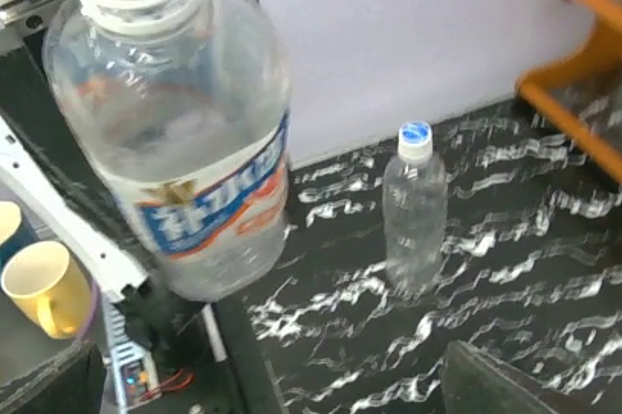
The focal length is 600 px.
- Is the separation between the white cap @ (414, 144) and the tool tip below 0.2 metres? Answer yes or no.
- No
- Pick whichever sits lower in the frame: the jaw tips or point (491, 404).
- Point (491, 404)
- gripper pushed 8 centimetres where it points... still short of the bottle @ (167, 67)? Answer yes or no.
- No
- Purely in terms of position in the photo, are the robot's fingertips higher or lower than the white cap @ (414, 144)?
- Lower
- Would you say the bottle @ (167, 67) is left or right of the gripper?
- Left
